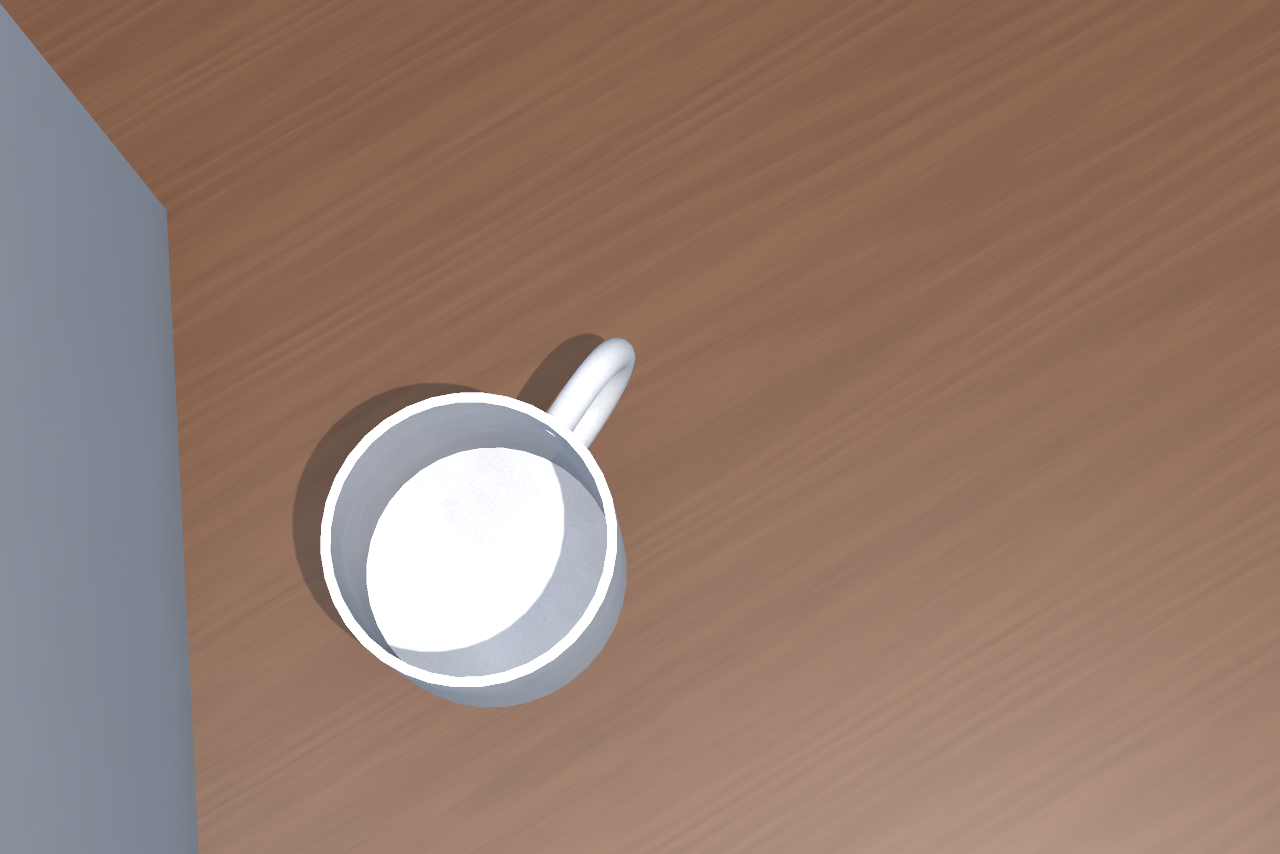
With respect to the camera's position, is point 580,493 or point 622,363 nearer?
point 622,363

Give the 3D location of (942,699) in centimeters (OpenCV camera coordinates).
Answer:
(9.7, 8.7, 78.1)

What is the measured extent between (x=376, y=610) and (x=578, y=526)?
7.1 centimetres

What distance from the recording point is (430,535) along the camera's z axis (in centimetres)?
79.2

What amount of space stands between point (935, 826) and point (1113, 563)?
0.103m

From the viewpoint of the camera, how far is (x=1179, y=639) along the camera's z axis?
78.3 cm

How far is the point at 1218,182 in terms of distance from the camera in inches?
31.91

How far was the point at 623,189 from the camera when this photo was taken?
2.678ft

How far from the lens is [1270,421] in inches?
31.30

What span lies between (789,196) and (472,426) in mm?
138

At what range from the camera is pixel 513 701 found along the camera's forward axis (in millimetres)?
772

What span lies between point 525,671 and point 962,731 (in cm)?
15.6

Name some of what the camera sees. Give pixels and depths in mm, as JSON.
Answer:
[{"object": "mug", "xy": [483, 539], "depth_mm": 791}]

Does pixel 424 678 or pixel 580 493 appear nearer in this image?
pixel 424 678

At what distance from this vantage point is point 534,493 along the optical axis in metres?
0.794

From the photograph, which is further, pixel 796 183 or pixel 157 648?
pixel 796 183

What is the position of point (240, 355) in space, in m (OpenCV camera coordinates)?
(-0.132, -0.024, 0.809)

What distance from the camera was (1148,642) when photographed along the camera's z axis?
2.569 feet
